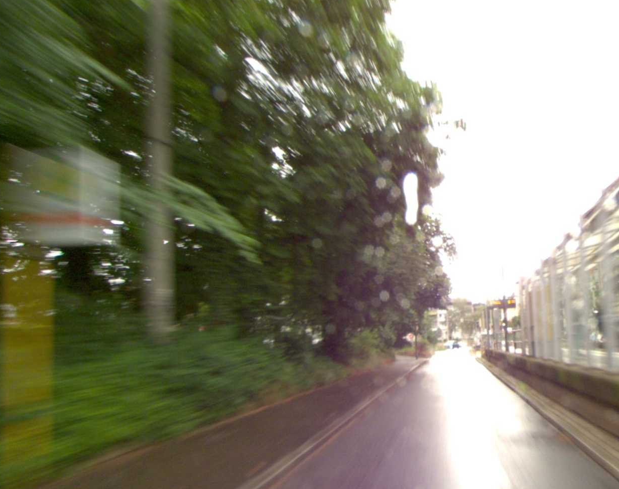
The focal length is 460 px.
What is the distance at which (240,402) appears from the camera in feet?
32.0

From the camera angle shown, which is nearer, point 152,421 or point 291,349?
point 152,421

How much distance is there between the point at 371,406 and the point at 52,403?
6352 mm

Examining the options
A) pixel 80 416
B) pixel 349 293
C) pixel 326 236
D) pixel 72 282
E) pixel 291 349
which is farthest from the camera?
pixel 72 282

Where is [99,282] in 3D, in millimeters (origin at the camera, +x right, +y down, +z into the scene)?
(-8833, 1954, 23734)

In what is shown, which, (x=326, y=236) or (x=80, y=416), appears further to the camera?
(x=326, y=236)

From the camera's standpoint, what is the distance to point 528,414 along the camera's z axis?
8756 millimetres

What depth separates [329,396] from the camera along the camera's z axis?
42.7 ft

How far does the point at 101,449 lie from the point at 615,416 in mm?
6352

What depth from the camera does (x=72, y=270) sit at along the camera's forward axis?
2344 centimetres

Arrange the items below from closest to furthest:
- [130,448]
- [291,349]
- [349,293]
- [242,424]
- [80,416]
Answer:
1. [80,416]
2. [130,448]
3. [242,424]
4. [291,349]
5. [349,293]

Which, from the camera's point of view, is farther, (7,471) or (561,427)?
(561,427)

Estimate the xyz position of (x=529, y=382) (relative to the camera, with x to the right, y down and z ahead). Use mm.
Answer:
(6283, 3828, 11747)

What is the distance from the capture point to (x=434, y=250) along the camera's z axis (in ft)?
98.0

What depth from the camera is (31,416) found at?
5786mm

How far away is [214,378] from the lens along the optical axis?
29.9 ft

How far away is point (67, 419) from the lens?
231 inches

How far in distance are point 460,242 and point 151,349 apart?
25.5 metres

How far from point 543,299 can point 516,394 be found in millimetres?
2937

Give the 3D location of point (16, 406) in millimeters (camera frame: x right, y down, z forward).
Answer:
(-2774, 1651, 5220)

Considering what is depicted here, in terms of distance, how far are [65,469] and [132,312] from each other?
22.1 meters

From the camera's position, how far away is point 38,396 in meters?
5.94

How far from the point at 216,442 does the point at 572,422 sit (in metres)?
6.33
